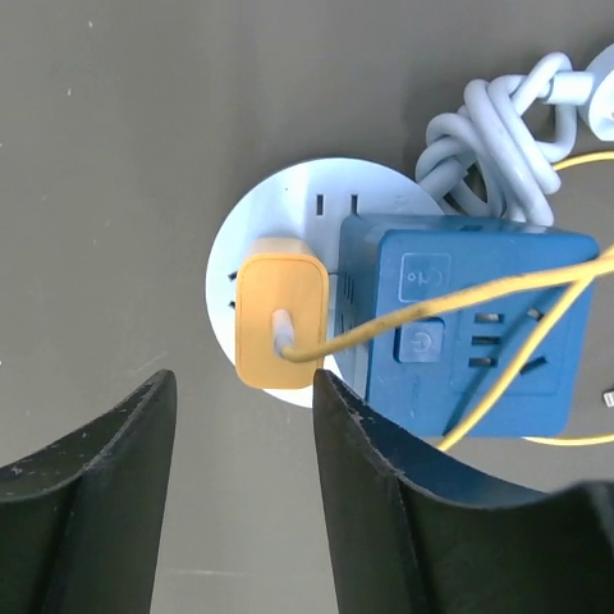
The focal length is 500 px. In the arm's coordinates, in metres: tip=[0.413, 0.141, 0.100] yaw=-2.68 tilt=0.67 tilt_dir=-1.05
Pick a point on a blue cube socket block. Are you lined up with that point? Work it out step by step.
Blue cube socket block: at (424, 374)
Going straight down, the gripper lands at: (245, 375)
Error right in the image ≈ 0.051 m
Error up in the image ≈ 0.005 m
Image right, in the arm's axes = (cos(yaw), sin(yaw)) = (cos(-2.68), sin(-2.68)) = (-0.895, -0.445)
Image up, in the arm's axes = (-sin(yaw), cos(yaw)) = (0.445, -0.895)
Move = error right * image right + error up * image up = 0.051 * (-0.895, -0.445) + 0.005 * (0.445, -0.895) = (-0.043, -0.027) m
Goal = tip + move = (0.413, 0.141) + (-0.043, -0.027) = (0.370, 0.114) m
Length of the move = sqrt((-0.043)^2 + (-0.027)^2) = 0.051 m
Lined up (within 0.02 m)? 0.051 >= 0.02, so no
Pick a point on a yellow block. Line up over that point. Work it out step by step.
Yellow block: at (280, 275)
Going straight down, the gripper lands at: (245, 375)
Error right in the image ≈ 0.011 m
Error up in the image ≈ 0.030 m
Image right, in the arm's axes = (cos(yaw), sin(yaw)) = (cos(-2.68), sin(-2.68)) = (-0.895, -0.445)
Image up, in the arm's axes = (-sin(yaw), cos(yaw)) = (0.445, -0.895)
Move = error right * image right + error up * image up = 0.011 * (-0.895, -0.445) + 0.030 * (0.445, -0.895) = (0.004, -0.032) m
Goal = tip + move = (0.413, 0.141) + (0.004, -0.032) = (0.417, 0.109) m
Length of the move = sqrt(0.004^2 + (-0.032)^2) = 0.032 m
Already lined up (within 0.02 m)? 0.032 >= 0.02, so no
